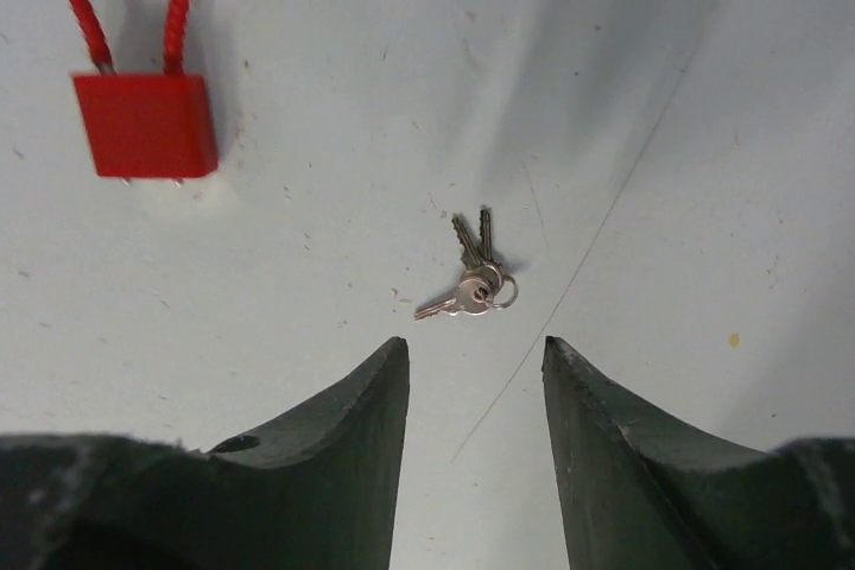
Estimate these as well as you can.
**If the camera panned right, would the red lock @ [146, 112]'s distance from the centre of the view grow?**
yes

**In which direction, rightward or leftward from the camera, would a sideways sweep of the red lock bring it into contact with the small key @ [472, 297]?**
rightward

